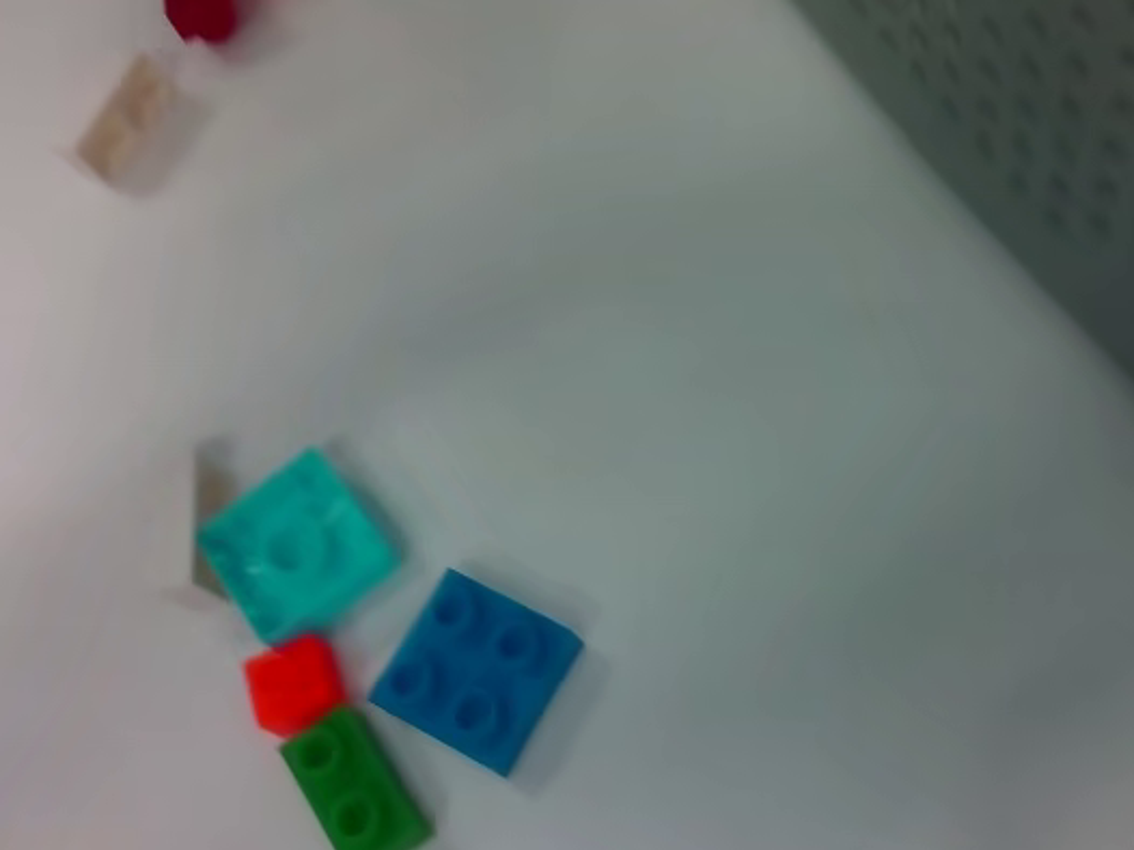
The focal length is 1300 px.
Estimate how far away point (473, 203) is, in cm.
31.1
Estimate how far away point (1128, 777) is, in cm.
23.9
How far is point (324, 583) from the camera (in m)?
0.275
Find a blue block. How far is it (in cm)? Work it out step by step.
Location: (481, 663)
Endpoints: (436, 739), (515, 603)
Size in the image = √((515 - 436)² + (739 - 603)²) = 157 px
Real size ≈ 3.1 cm
Depth = focal length × real size / size in the image = 1300 × 3.1 / 157 = 25.7 cm
